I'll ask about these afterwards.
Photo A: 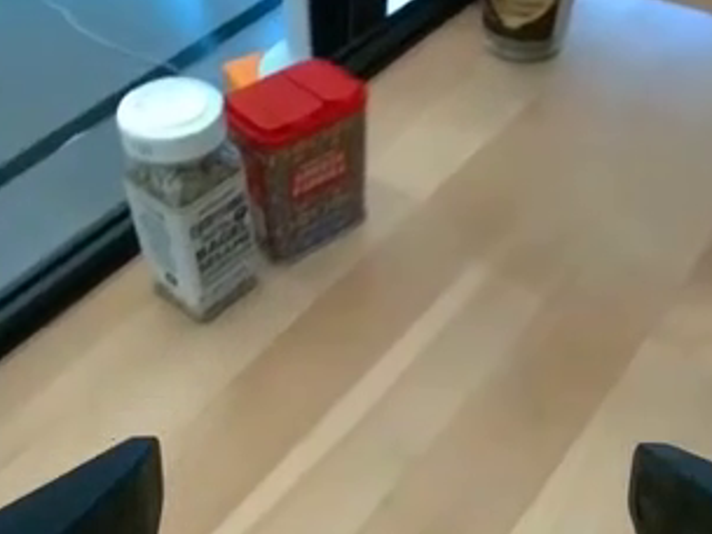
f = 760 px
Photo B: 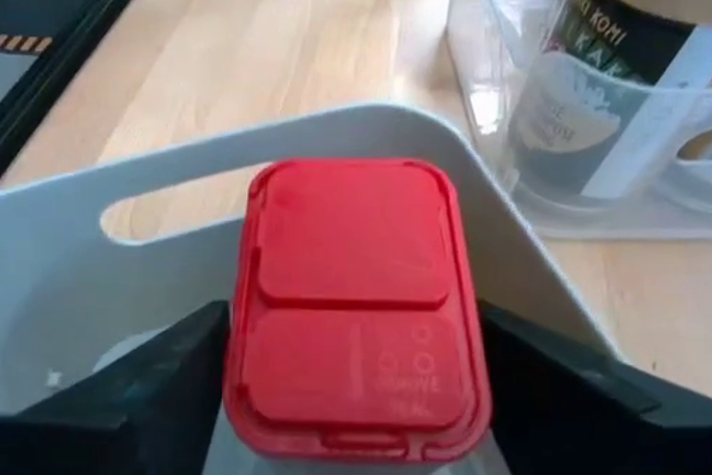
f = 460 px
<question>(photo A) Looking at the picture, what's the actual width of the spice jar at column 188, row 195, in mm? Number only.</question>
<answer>53</answer>
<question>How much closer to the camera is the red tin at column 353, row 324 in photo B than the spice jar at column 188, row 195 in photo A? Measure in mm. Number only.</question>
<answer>244</answer>
